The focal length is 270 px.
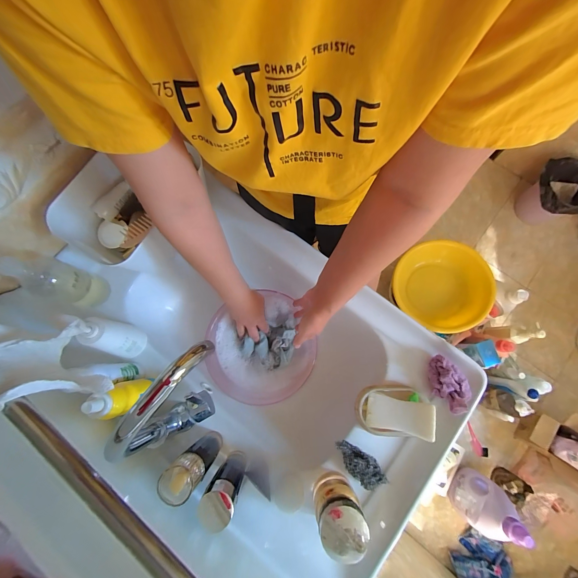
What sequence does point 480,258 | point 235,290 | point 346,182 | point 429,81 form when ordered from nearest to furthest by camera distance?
point 429,81 < point 346,182 < point 235,290 < point 480,258

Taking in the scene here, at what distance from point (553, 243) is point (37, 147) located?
1843 millimetres

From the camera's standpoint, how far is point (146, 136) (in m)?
0.245

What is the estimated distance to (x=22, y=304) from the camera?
1.726ft

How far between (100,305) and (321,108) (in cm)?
55.1

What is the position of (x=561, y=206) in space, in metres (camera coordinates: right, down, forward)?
(1.130, -0.341, 1.102)

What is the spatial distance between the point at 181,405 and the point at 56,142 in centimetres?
47.4

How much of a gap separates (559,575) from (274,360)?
1447 mm

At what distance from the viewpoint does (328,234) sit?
51.7 cm

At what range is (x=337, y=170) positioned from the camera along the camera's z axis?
0.874 ft

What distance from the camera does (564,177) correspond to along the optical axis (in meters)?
1.197

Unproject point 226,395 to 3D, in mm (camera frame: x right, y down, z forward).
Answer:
(-130, 220, 548)

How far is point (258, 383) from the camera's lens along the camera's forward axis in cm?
57.6

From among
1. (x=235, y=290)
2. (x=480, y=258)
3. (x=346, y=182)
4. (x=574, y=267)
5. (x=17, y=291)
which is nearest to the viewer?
(x=346, y=182)

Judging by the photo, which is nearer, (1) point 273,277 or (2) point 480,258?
(1) point 273,277

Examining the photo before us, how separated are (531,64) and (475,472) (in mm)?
1365

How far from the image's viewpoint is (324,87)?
0.195 m

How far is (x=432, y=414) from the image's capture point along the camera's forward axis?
44.2 centimetres

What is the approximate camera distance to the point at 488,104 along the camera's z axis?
0.551ft

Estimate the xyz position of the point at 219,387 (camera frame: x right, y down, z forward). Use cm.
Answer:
(-14.5, 20.5, 55.5)

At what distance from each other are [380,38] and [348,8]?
24mm

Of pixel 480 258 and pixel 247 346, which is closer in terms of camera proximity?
pixel 247 346

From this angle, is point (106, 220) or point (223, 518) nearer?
point (223, 518)
